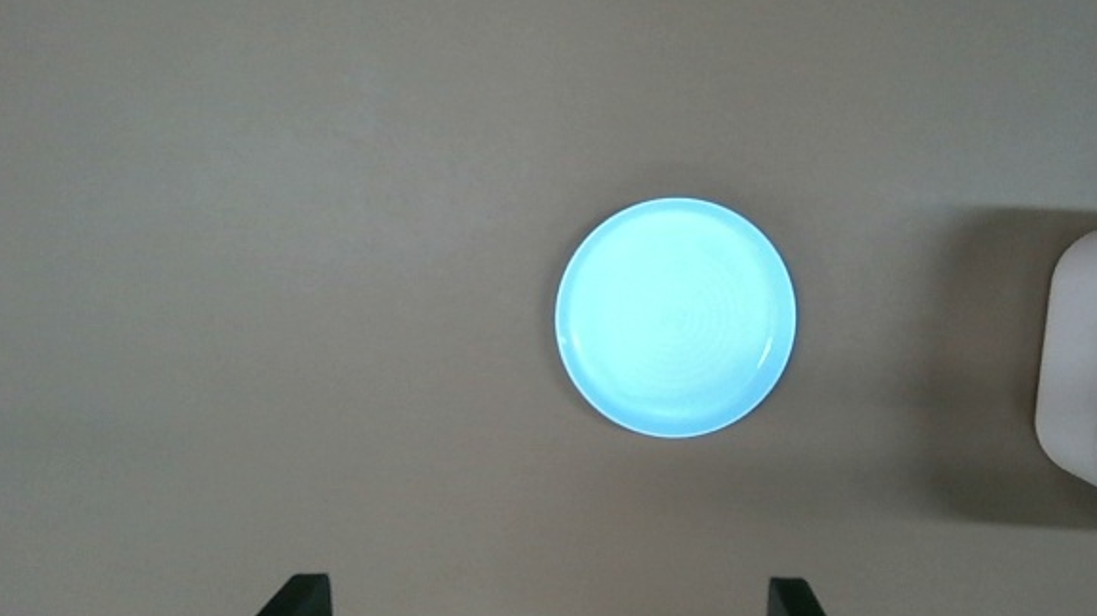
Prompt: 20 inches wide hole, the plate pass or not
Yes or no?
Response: Yes.

